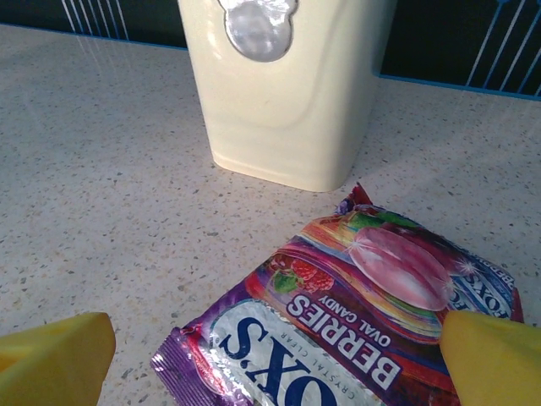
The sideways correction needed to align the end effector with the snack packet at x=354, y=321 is 3.5 cm right.
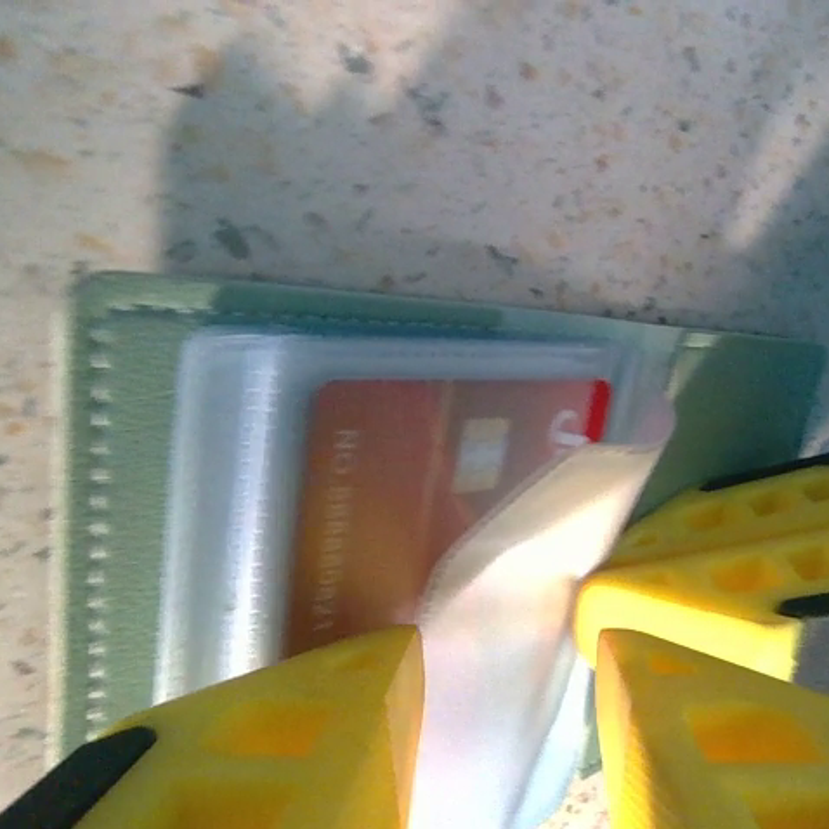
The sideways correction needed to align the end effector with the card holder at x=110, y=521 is 4.7 cm left.
